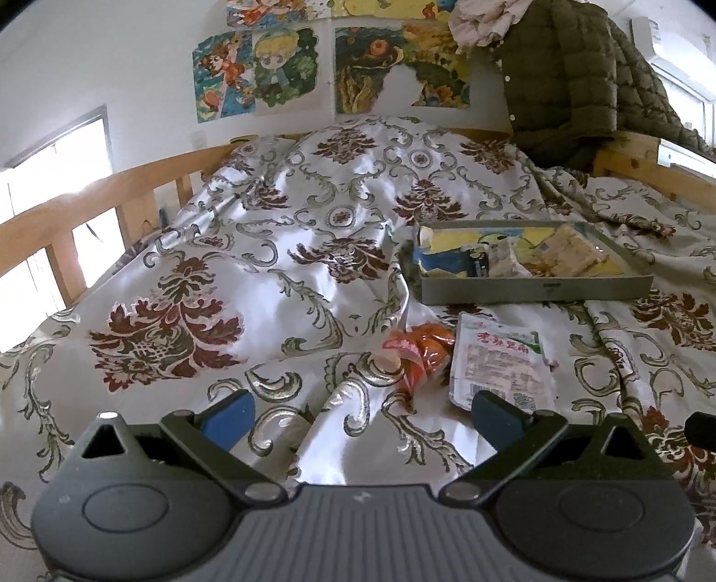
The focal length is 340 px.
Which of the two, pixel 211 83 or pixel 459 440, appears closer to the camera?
pixel 459 440

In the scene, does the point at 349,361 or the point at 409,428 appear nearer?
the point at 409,428

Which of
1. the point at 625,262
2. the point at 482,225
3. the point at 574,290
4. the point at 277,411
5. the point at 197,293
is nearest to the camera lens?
the point at 277,411

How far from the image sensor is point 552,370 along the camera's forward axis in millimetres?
294

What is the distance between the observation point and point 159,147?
3.844 feet

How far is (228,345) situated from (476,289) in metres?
0.283

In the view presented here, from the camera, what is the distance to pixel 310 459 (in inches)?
7.48

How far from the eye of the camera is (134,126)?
1114 millimetres

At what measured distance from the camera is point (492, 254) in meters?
0.464

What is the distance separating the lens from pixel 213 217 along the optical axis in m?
0.551

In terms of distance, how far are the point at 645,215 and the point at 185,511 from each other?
0.799m

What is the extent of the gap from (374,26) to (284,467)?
1.398 meters

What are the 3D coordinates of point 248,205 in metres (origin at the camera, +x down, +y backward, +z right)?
(-0.165, -0.616, -0.210)

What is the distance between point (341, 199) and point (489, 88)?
94.3cm

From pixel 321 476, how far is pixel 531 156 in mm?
1078

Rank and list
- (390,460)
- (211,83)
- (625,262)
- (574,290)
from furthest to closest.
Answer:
(211,83) > (625,262) > (574,290) > (390,460)

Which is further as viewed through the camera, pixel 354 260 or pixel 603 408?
pixel 354 260

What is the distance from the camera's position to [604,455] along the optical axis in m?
0.057

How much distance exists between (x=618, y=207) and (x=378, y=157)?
0.587 meters

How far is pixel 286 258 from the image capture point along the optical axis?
0.475 m

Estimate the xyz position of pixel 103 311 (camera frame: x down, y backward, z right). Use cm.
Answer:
(1.8, -29.0, -27.4)

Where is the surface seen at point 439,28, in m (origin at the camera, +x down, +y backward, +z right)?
(-1.037, -1.009, 0.309)

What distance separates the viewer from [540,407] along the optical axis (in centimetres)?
23.4
